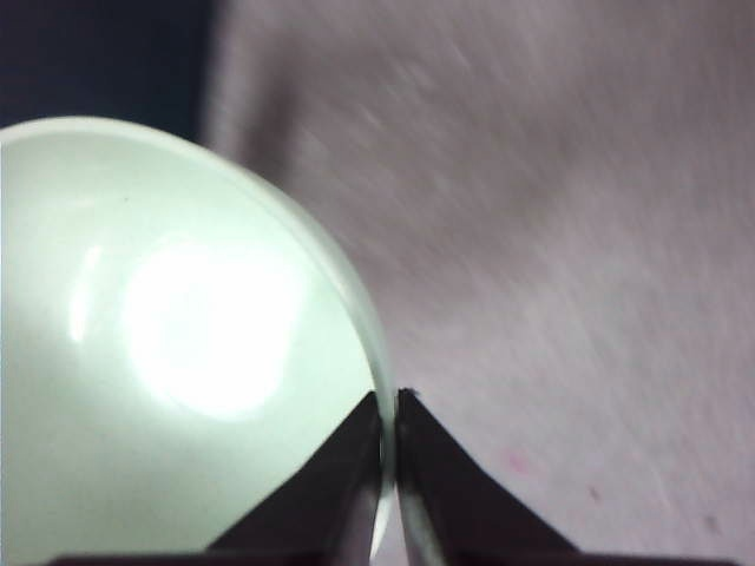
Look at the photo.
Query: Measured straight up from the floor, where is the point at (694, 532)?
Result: ~0.0 cm
